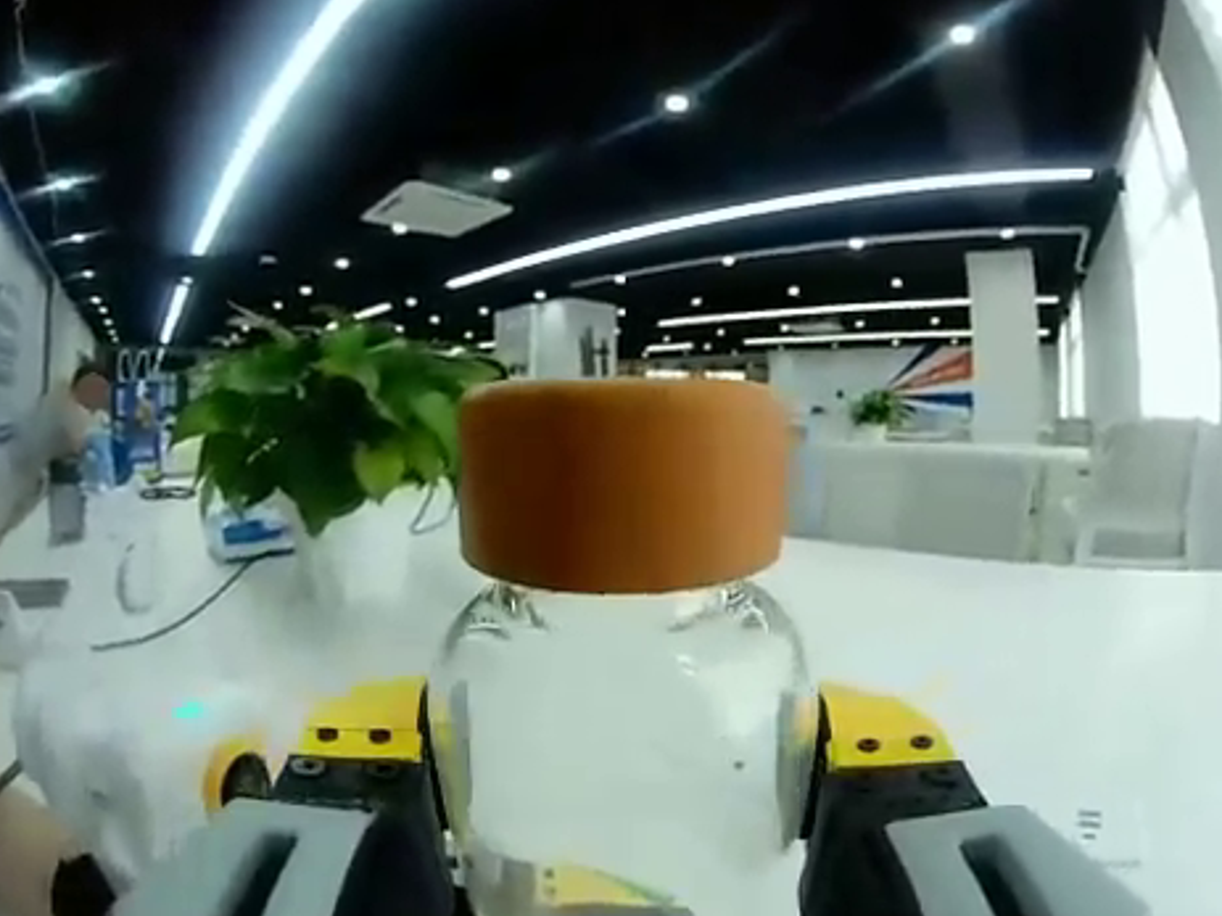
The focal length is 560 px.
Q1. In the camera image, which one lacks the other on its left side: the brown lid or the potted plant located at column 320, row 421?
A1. The potted plant

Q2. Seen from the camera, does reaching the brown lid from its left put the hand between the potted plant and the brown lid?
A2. Yes

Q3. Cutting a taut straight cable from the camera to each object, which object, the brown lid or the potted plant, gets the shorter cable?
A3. The brown lid

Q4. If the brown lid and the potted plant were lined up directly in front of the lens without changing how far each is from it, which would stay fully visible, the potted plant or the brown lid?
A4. The brown lid

